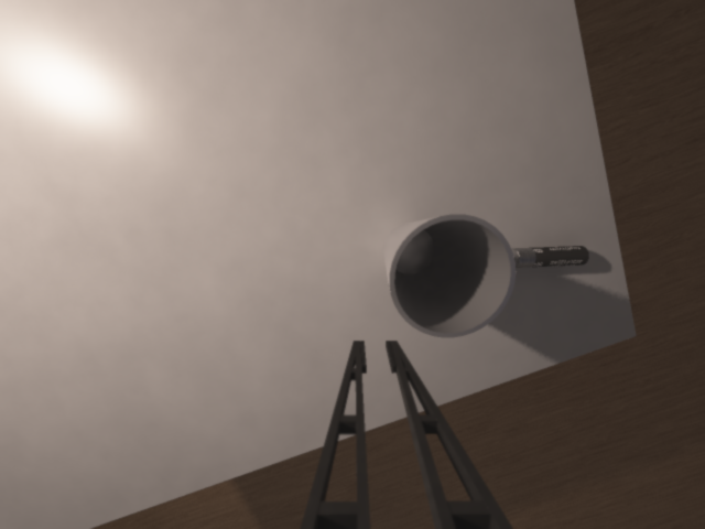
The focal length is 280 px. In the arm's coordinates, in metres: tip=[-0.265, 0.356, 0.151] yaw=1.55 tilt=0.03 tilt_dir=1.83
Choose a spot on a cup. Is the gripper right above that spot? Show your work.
Cup: pixel (448, 273)
Where the gripper would land: (361, 283)
Error right in the image ≈ 0.069 m
Error up in the image ≈ 0.019 m
Image right, in the arm's axes = (cos(yaw), sin(yaw)) = (cos(1.55), sin(1.55)) = (0.021, 1.000)
Image up, in the arm's axes = (-sin(yaw), cos(yaw)) = (-1.000, 0.021)
Move = error right × image right + error up × image up = 0.069 × (0.021, 1.000) + 0.019 × (-1.000, 0.021) = (-0.018, 0.069) m
New position = tip + move = (-0.265, 0.356) + (-0.018, 0.069) = (-0.283, 0.425) m
Length of the move = √((-0.018)² + 0.069²) = 0.071 m
Lined up (within 0.02 m)? 0.071 ≥ 0.02, so no
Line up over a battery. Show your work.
Battery: pixel (551, 256)
Where the gripper would land: (361, 283)
Error right in the image ≈ 0.170 m
Error up in the image ≈ 0.029 m
Image right, in the arm's axes = (cos(yaw), sin(yaw)) = (cos(1.55), sin(1.55)) = (0.021, 1.000)
Image up, in the arm's axes = (-sin(yaw), cos(yaw)) = (-1.000, 0.021)
Move = error right × image right + error up × image up = 0.170 × (0.021, 1.000) + 0.029 × (-1.000, 0.021) = (-0.025, 0.171) m
New position = tip + move = (-0.265, 0.356) + (-0.025, 0.171) = (-0.290, 0.527) m
Length of the move = √((-0.025)² + 0.171²) = 0.173 m
Lined up before the move (within 0.02 m)? 0.173 ≥ 0.02, so no
